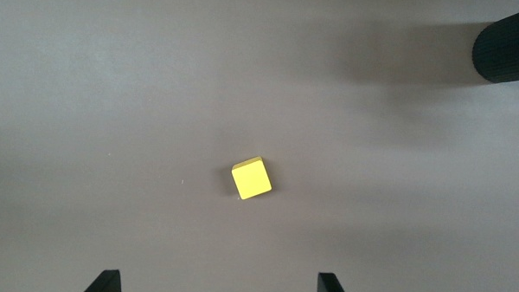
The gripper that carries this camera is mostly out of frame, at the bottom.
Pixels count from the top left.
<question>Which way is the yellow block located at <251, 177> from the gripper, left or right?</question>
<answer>Pretty sure it's right.</answer>
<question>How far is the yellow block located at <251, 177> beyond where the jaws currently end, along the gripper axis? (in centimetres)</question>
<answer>35 cm forward.</answer>
